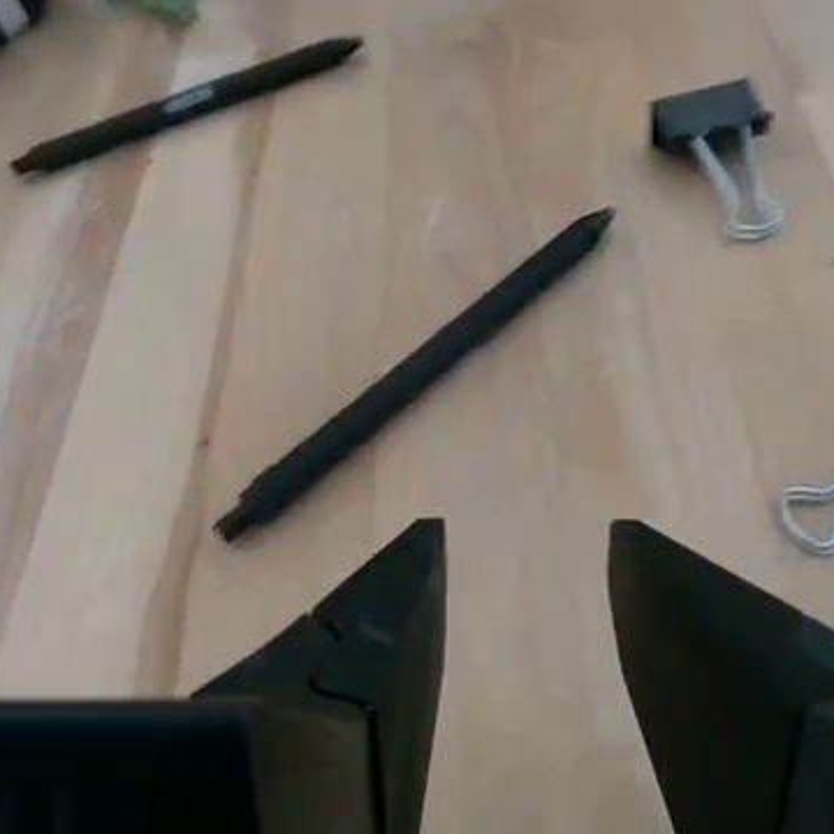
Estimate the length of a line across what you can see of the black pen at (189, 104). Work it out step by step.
True size ~ 14.3 cm
Edges: (15, 169), (361, 42)
Size in pixels = sqrt((361 - 15)**2 + (169 - 42)**2) = 369 px
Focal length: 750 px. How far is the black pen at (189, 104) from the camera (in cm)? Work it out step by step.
Distance = focal length * true size / size in pixels = 750 * 14.3 / 369 = 29.1 cm
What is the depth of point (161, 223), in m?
0.263
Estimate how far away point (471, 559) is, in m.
0.178
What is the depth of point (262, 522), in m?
0.188
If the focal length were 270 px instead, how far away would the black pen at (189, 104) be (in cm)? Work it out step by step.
Distance = focal length * true size / size in pixels = 270 * 14.3 / 369 = 10.5 cm
